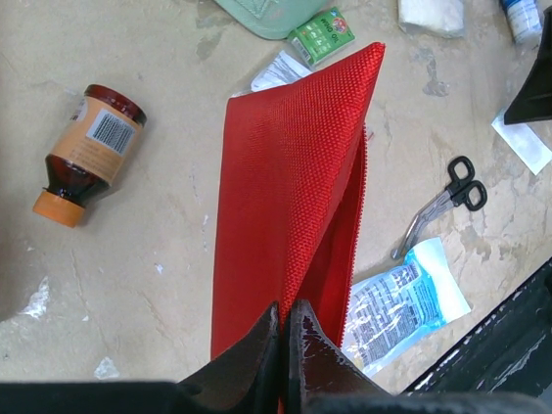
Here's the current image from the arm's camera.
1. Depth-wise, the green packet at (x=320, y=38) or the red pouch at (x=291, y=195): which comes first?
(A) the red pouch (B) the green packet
(A) the red pouch
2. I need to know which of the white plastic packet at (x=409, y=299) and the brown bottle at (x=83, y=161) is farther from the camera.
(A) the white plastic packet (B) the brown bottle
(A) the white plastic packet
